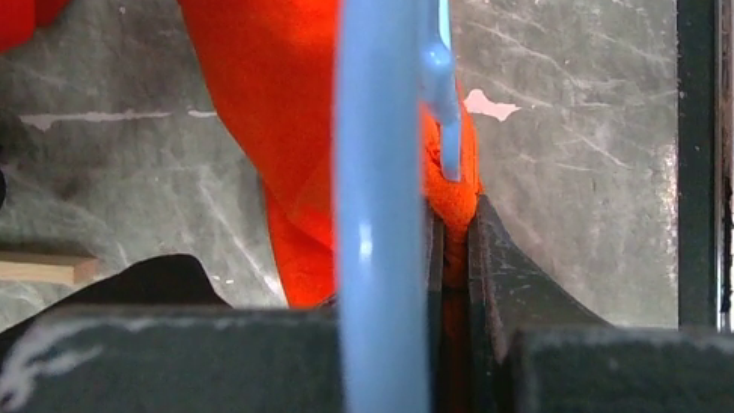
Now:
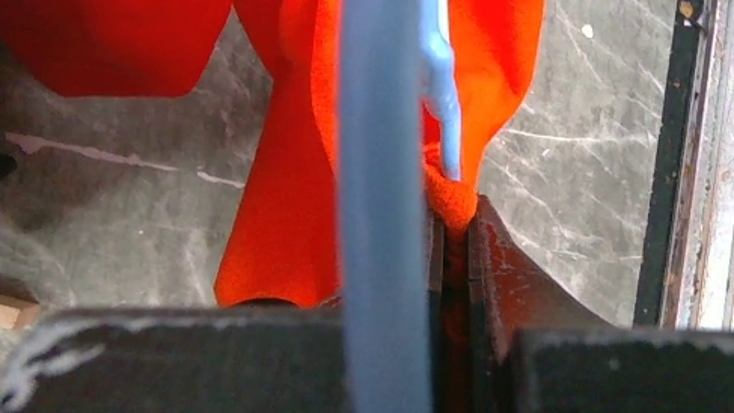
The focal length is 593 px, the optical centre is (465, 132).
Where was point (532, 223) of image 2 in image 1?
[539, 82]
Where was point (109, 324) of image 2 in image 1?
on the gripper
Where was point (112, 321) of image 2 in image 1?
on the gripper
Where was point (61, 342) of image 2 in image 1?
on the gripper
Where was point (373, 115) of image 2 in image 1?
moved
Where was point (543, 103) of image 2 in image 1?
out of view
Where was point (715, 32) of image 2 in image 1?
out of view
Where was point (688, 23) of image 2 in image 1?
out of view
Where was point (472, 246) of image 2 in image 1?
on the gripper
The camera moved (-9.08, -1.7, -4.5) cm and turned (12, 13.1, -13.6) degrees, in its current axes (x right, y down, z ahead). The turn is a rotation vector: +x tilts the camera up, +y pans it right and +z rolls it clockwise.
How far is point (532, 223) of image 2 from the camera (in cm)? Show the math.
In image 1: (539, 82)
Lens distortion: small
Corrected for the turn = (539, 82) rotated by (-12, -13.1, 13.6) degrees = (398, 209)
Shift in x = 398 - 532 = -134 px
Pixels from centre = 398 - 465 = -67 px
Depth = (focal length · move right - pixels from centre · move ahead) / shift = (593 · (-9.08) - (-67) · (-4.5)) / (-134) = (-5384.44 - 301.5) / (-134) = -5685.94 / (-134) = 42.4 cm
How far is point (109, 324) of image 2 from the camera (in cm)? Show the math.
In image 1: it moves with the camera, so can't triangulate
Estimated depth ≈ 3.5 cm
